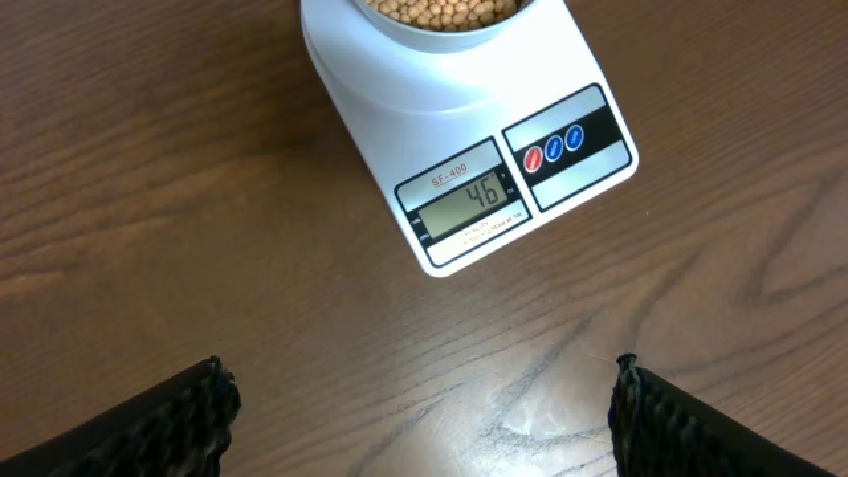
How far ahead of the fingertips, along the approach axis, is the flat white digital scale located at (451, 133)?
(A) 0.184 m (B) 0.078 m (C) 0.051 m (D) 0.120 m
(A) 0.184 m
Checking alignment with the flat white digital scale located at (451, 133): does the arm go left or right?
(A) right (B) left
(A) right
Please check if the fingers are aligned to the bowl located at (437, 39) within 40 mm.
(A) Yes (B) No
(B) No
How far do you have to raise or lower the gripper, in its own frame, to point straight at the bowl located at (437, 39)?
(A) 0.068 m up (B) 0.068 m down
(A) 0.068 m up
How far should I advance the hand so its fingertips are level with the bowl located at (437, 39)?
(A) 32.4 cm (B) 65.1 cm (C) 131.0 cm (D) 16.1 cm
(D) 16.1 cm
